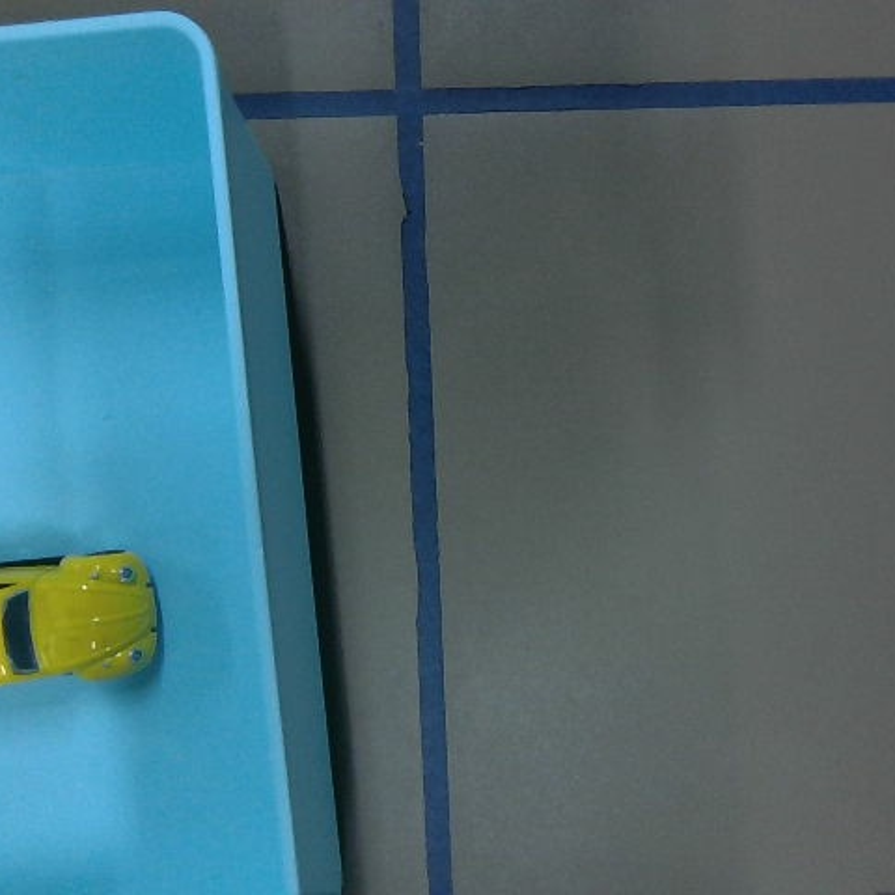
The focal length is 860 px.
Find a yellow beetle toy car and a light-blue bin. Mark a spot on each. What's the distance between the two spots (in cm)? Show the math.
Yellow beetle toy car: pixel (25, 619), depth ≈ 31.8 cm
Light-blue bin: pixel (107, 377), depth ≈ 34.2 cm
Gap across the image ≈ 9.3 cm
Depth gap = 34.2 − 31.8 = 2.4 cm
Straight-line distance = √(gap across the image² + depth gap²) = √(9.3² + 2.4²) = 9.6 cm
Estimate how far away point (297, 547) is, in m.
0.310
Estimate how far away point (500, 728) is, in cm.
35.4
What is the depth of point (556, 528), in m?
0.353
